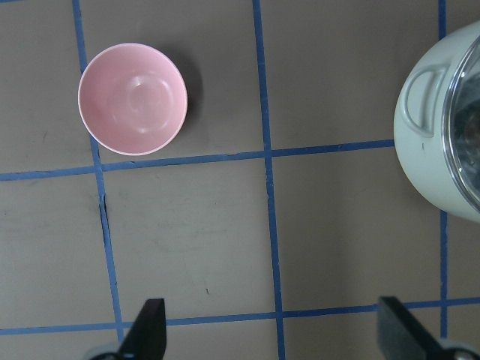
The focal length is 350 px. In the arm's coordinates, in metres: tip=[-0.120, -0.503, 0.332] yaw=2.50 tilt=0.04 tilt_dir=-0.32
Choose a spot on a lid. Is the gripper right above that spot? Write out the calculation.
Lid: pixel (457, 157)
Going straight down, the gripper lands at: (258, 194)
Error right in the image: about 0.200 m
Error up in the image: about 0.055 m
Image right, in the arm's axes = (cos(yaw), sin(yaw)) = (cos(2.50), sin(2.50)) = (-0.801, 0.598)
Image up, in the arm's axes = (-sin(yaw), cos(yaw)) = (-0.598, -0.801)
Move = error right * image right + error up * image up = 0.200 * (-0.801, 0.598) + 0.055 * (-0.598, -0.801) = (-0.193, 0.076) m
New position = tip + move = (-0.120, -0.503) + (-0.193, 0.076) = (-0.313, -0.427) m
Distance to move = sqrt((-0.193)^2 + 0.076^2) = 0.207 m
Lined up (within 0.02 m)? 0.207 >= 0.02, so no
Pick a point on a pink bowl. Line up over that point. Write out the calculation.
Pink bowl: pixel (132, 91)
Going straight down, the gripper lands at: (258, 194)
Error right in the image: about -0.170 m
Error up in the image: about 0.143 m
Image right, in the arm's axes = (cos(yaw), sin(yaw)) = (cos(2.50), sin(2.50)) = (-0.801, 0.598)
Image up, in the arm's axes = (-sin(yaw), cos(yaw)) = (-0.598, -0.801)
Move = error right * image right + error up * image up = -0.170 * (-0.801, 0.598) + 0.143 * (-0.598, -0.801) = (0.051, -0.216) m
New position = tip + move = (-0.120, -0.503) + (0.051, -0.216) = (-0.069, -0.719) m
Distance to move = sqrt(0.051^2 + (-0.216)^2) = 0.222 m
Lined up before moving (within 0.02 m)? 0.222 >= 0.02, so no
